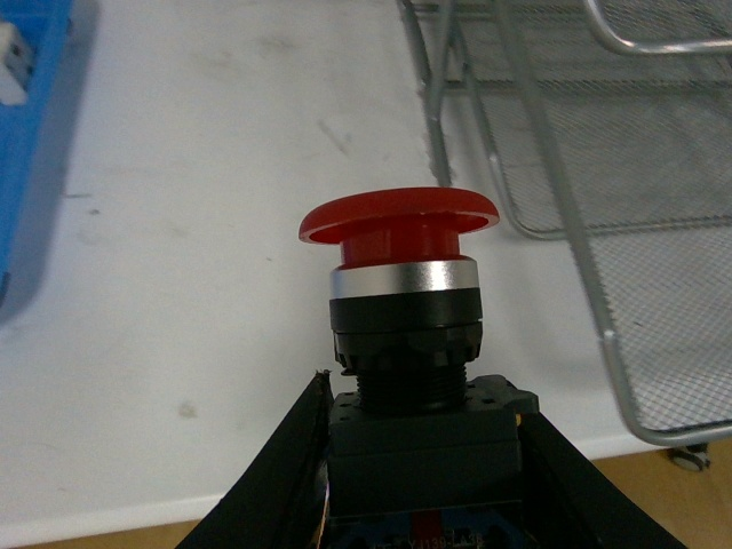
Going straight from the surface at <193, 16> to the surface at <389, 203> covers 0.42 m.
The range from the camera to the surface at <334, 470> is 0.08 m.
Taking depth into account, the surface at <334, 470> and the surface at <324, 414> are 0.01 m apart.
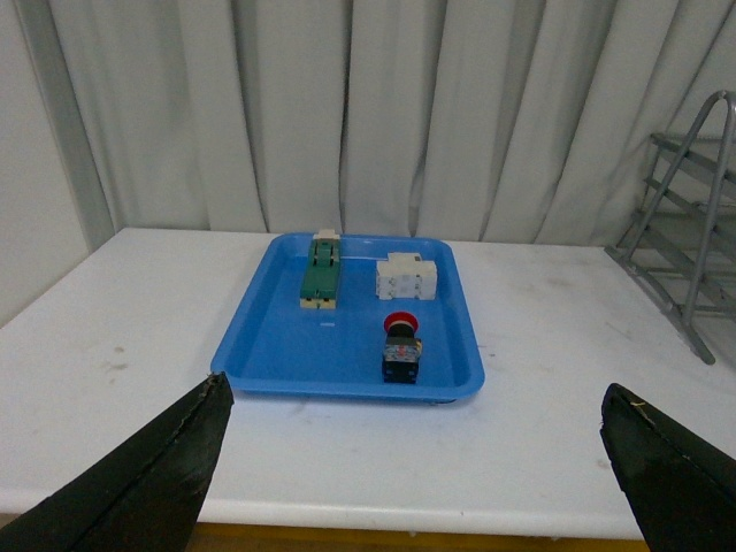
Going straight from the surface at <162, 119> to the surface at <698, 219> covers 0.71 m.
The range from the camera to the surface at <392, 50> is 0.58 m.
Taking depth into account, the surface at <23, 445> and the surface at <100, 133> are 0.45 m apart.
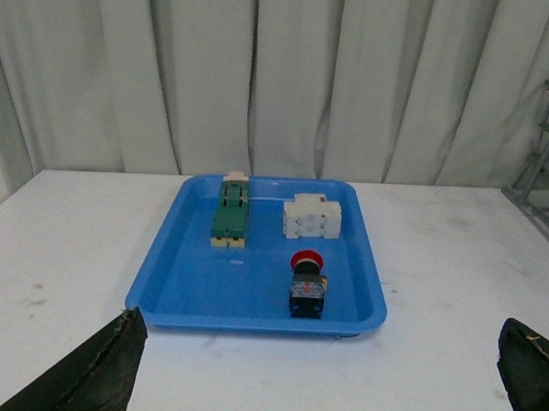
Going straight from the surface at <371, 283> to the surface at <317, 314> covers 0.07 m.
The range from the camera to the surface at <41, 65> is 0.65 m.
Taking depth into account, the surface at <41, 65> and the surface at <432, 402> are 0.67 m apart.
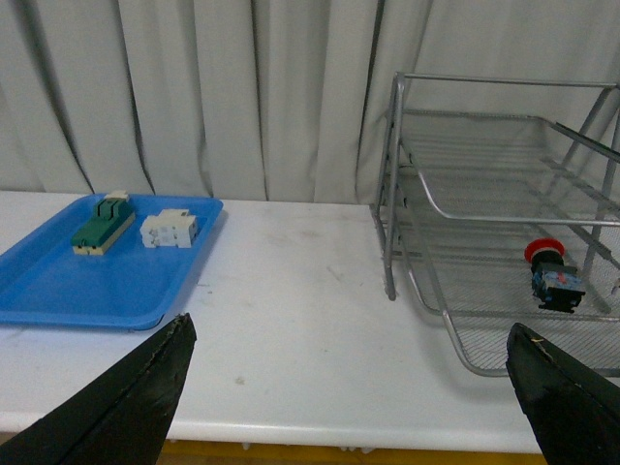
Going straight from the surface at <466, 51> to the surface at <293, 15> covers 0.27 m.
The range from the camera to the surface at <466, 51> is 0.59 m.
Taking depth into account, the surface at <92, 204> and the surface at <512, 44> are 0.75 m apart.
